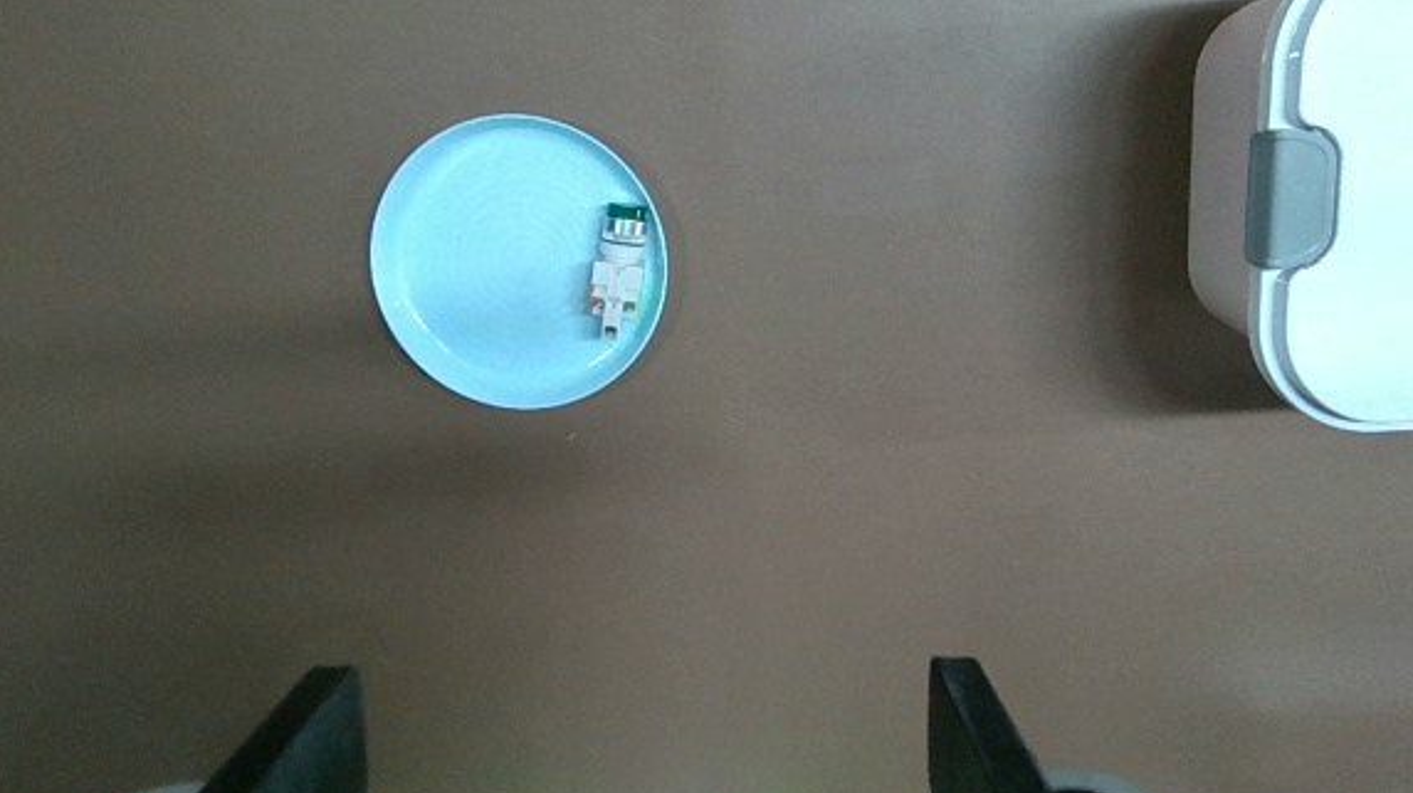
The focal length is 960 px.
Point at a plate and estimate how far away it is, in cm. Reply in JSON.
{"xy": [492, 211], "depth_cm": 59.9}
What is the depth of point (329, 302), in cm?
61.8
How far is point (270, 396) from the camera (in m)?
0.633
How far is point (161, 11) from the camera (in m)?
0.578
